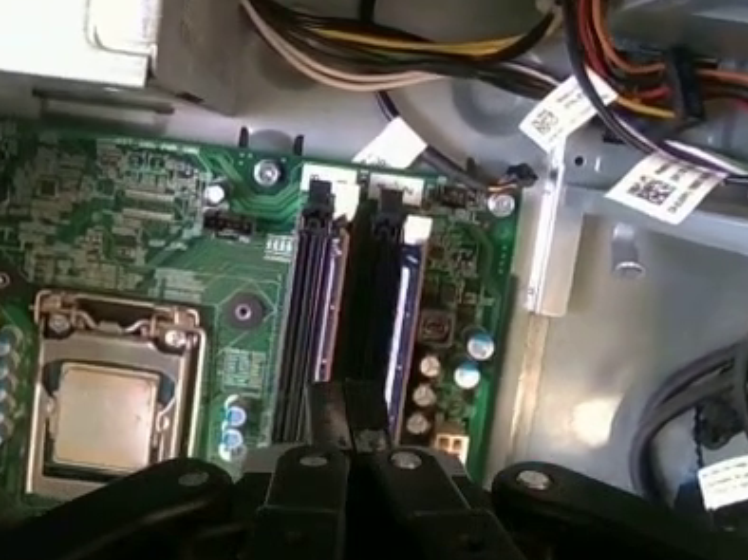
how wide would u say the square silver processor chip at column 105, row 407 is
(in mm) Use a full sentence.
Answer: The estimated width of the square silver processor chip at column 105, row 407 is 32 millimeters.
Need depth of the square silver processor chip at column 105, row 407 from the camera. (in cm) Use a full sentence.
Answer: The camera sees the square silver processor chip at column 105, row 407 at a depth of 23.0 centimeters.
